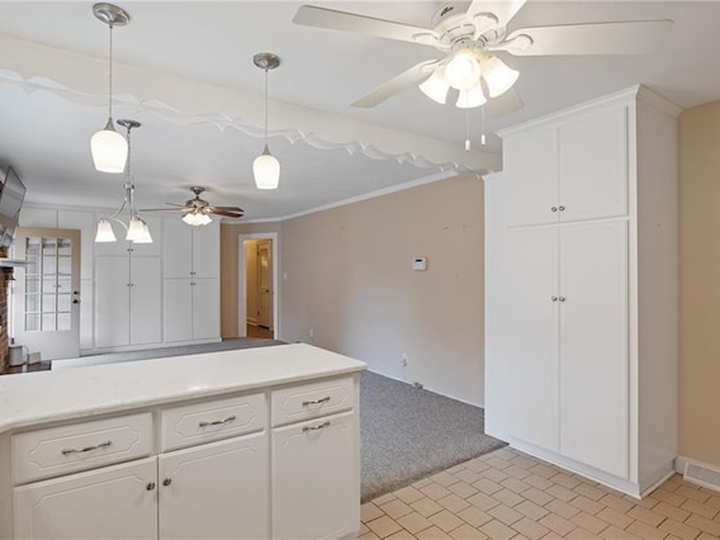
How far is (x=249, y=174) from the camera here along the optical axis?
429 centimetres

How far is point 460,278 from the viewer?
4117mm

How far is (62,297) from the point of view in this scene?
5.74m

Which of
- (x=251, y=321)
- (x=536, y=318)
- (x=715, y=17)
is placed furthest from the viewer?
(x=251, y=321)

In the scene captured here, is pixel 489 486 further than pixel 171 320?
No

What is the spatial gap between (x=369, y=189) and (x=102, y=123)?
2932mm

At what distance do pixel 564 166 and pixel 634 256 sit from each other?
71 centimetres

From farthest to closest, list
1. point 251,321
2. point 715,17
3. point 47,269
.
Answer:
1. point 251,321
2. point 47,269
3. point 715,17

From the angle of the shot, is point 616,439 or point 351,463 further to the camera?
point 616,439

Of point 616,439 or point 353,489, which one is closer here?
point 353,489

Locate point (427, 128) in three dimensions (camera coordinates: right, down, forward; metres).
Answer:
(0.48, -1.01, 2.94)

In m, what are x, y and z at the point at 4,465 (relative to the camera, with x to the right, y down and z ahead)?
(-1.08, 0.59, 1.25)

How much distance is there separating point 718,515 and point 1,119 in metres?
4.94

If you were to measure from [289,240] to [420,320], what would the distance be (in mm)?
3351

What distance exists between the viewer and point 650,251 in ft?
8.00

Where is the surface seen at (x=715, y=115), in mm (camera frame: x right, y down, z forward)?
(2174, -942, 2527)

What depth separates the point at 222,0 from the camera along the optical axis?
155 cm

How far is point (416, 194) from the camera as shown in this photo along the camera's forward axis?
4.64m

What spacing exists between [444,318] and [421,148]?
1.91m

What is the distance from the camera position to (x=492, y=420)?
321cm

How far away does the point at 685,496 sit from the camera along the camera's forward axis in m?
2.40

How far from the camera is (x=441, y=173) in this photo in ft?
14.0

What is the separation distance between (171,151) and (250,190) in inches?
64.2
